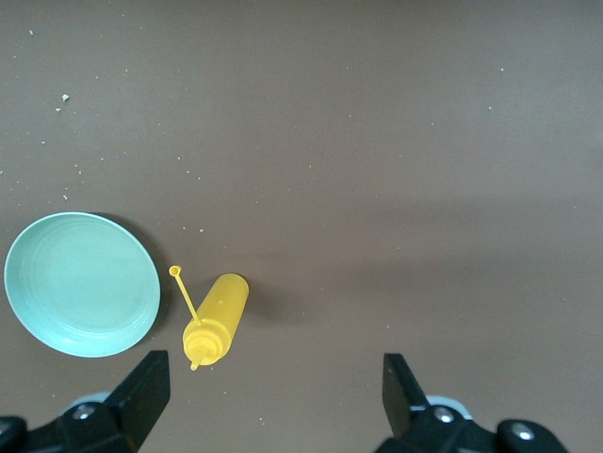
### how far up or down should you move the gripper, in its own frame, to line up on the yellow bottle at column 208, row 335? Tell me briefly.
It's 0.063 m down.

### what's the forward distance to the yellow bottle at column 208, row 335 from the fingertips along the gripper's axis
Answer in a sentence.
Depth-wise, along the approach, the yellow bottle at column 208, row 335 lies in front of the fingers by 0.177 m.

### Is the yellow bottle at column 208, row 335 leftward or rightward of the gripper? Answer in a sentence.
The lateral correction needed for the yellow bottle at column 208, row 335 is to the left.

